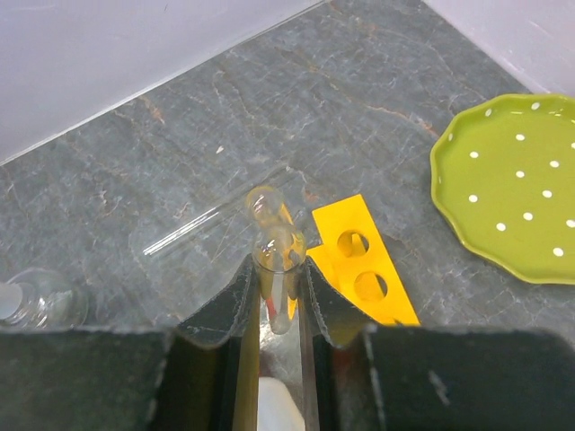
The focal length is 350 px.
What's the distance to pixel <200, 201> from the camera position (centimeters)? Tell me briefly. Around 39 centimetres.
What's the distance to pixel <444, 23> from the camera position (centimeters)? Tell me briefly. Around 44 centimetres.
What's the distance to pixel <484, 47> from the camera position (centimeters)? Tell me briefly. Around 41 centimetres.
